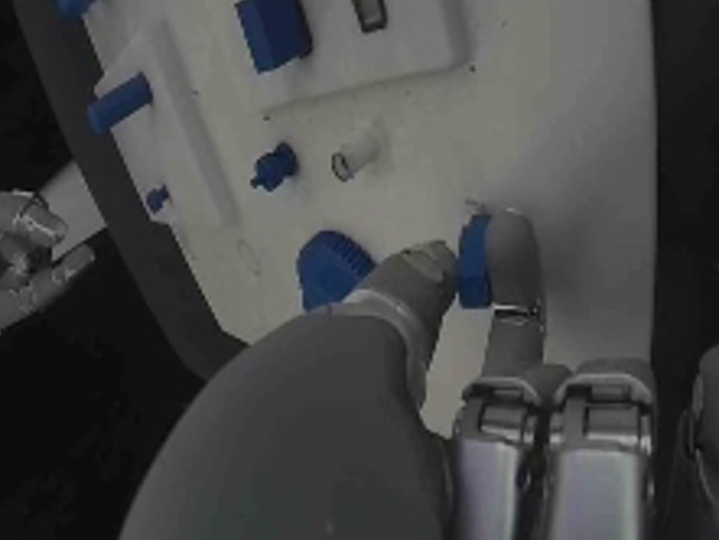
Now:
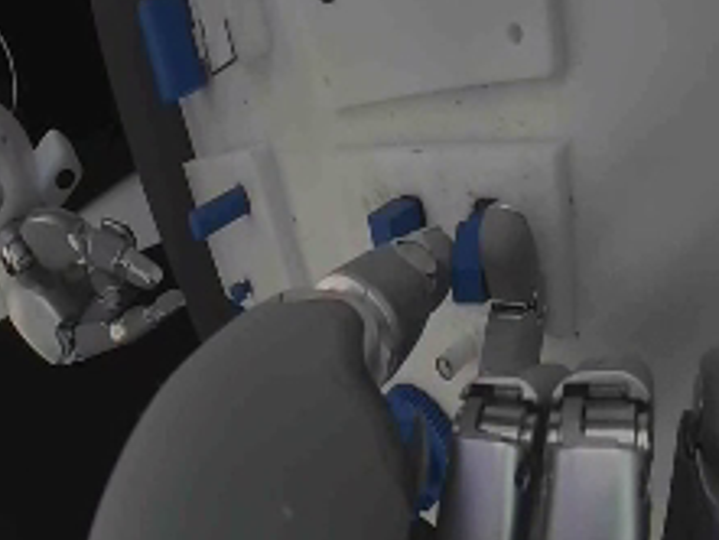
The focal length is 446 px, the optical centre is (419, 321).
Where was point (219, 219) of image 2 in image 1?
[121, 109]
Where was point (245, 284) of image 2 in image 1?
[162, 191]
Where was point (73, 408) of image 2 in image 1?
[35, 410]
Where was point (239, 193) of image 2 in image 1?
[140, 82]
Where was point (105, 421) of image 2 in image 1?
[69, 417]
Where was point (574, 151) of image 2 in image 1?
out of view
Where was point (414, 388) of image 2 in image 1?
[325, 230]
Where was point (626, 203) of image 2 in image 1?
out of view
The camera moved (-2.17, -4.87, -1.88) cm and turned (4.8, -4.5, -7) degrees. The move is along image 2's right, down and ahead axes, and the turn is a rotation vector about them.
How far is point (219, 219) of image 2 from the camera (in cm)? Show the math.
In image 1: (121, 109)
Lens distortion: too large to triangulate
Depth ≈ 24.3 cm
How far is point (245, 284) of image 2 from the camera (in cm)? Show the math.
In image 1: (162, 191)
Lens distortion: too large to triangulate
Depth ≈ 31.2 cm
